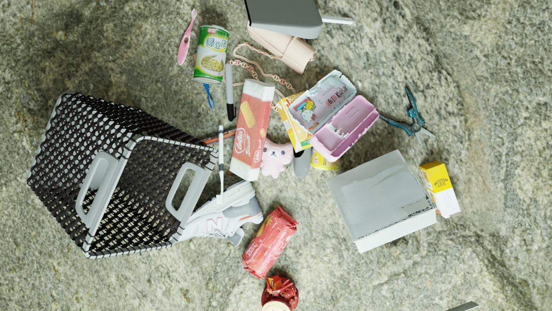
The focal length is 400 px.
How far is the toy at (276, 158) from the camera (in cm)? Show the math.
Edge pixels: (281, 143), (275, 179)
Real size parallel to the image plane ≈ 8.4 cm
Size in pixels = sqrt((281 - 275)^2 + (179 - 143)^2) = 36 px
Distance from the camera = focal length * real size / size in pixels = 400 * 8.4 / 36 = 93.3 cm
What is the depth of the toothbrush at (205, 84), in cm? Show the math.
Edge pixels: (195, 52), (213, 107)
Real size parallel to the image plane ≈ 13.8 cm
Size in pixels = sqrt((213 - 195)^2 + (107 - 52)^2) = 58 px
Distance from the camera = focal length * real size / size in pixels = 400 * 13.8 / 58 = 95.2 cm
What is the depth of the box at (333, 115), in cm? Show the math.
Edge pixels: (306, 90), (355, 142)
Real size parallel to the image plane ≈ 15.4 cm
Size in pixels = sqrt((355 - 306)^2 + (142 - 90)^2) = 71 px
Distance from the camera = focal length * real size / size in pixels = 400 * 15.4 / 71 = 86.8 cm
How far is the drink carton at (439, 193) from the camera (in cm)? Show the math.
Edge pixels: (430, 161), (449, 217)
Real size parallel to the image plane ≈ 13.4 cm
Size in pixels = sqrt((449 - 430)^2 + (217 - 161)^2) = 59 px
Distance from the camera = focal length * real size / size in pixels = 400 * 13.4 / 59 = 90.8 cm
